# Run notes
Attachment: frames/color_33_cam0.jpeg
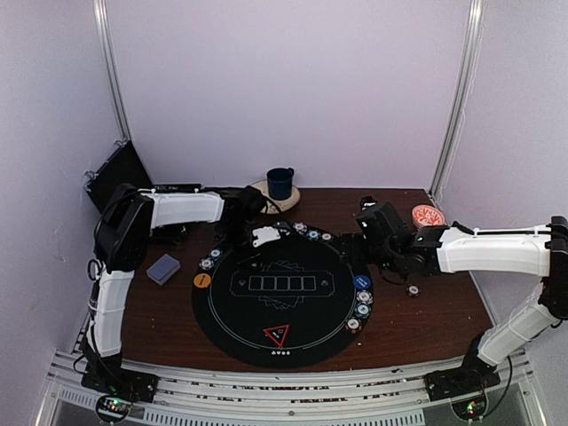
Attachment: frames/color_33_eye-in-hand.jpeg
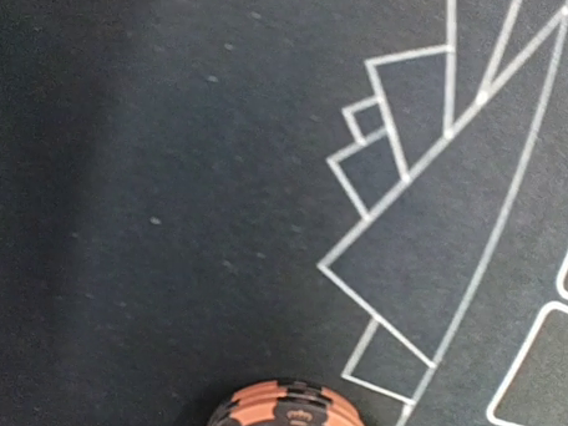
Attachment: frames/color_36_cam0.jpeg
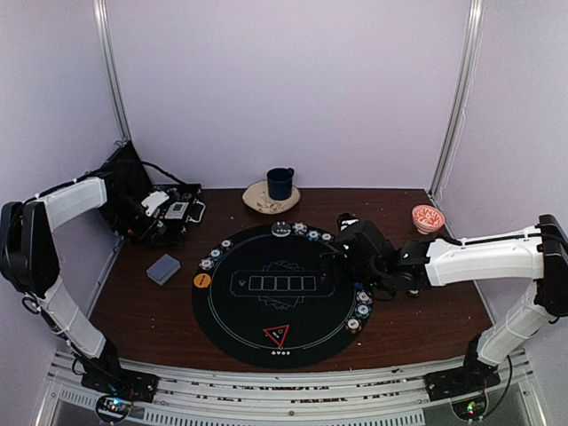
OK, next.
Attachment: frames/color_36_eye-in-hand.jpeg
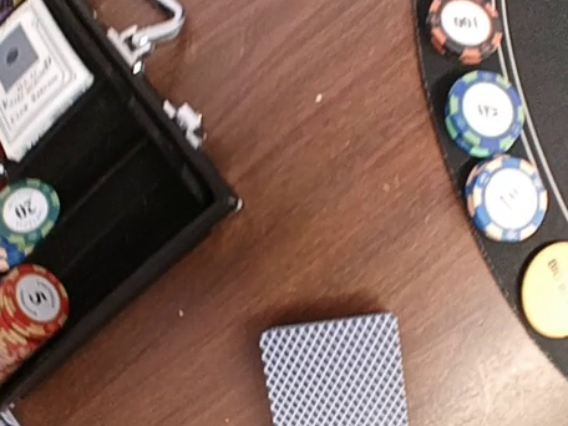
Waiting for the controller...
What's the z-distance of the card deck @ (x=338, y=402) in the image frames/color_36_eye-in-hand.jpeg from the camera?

17.7 centimeters.

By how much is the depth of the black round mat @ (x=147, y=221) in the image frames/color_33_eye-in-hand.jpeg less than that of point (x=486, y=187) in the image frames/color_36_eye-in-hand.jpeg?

9.6 centimeters.

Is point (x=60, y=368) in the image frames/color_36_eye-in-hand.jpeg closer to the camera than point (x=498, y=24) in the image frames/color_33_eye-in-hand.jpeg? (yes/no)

No.

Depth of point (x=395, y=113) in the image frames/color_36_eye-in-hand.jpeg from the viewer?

20.3 centimeters.

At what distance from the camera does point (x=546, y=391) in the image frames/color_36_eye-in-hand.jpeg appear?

18.2 centimeters.

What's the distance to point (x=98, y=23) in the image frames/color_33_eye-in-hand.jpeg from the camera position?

8.2 centimeters.

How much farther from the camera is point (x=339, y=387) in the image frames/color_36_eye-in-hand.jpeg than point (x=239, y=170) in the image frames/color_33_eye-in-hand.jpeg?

9.4 centimeters.

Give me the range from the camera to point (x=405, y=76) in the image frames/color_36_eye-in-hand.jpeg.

20.3 centimeters.

